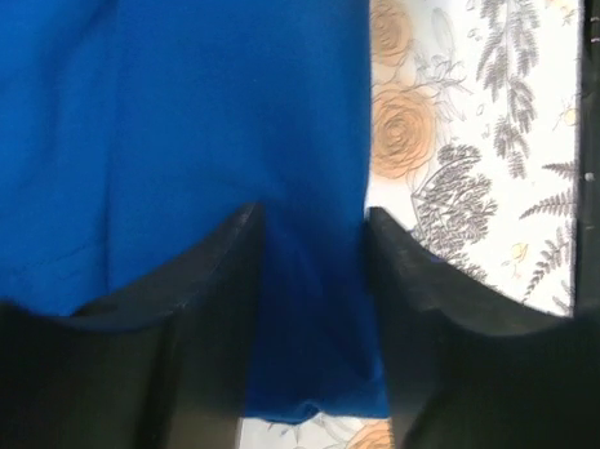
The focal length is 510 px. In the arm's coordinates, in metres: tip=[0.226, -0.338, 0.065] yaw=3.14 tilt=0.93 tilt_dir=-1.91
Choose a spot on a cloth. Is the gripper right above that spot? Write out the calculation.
Cloth: pixel (142, 21)
Going straight down, the gripper lands at: (312, 216)
Offset right in the picture ≈ -0.045 m
Offset up in the picture ≈ 0.057 m
Picture right, in the arm's axes = (cos(yaw), sin(yaw)) = (cos(3.14), sin(3.14)) = (-1.000, 0.002)
Picture up, in the arm's axes = (-sin(yaw), cos(yaw)) = (-0.002, -1.000)
Move = offset right * picture right + offset up * picture up = -0.045 * (-1.000, 0.002) + 0.057 * (-0.002, -1.000) = (0.045, -0.057) m
New position = tip + move = (0.226, -0.338) + (0.045, -0.057) = (0.271, -0.395) m
Distance to move = sqrt(0.045^2 + (-0.057)^2) = 0.073 m
Lined up (within 0.02 m)? 0.073 >= 0.02, so no
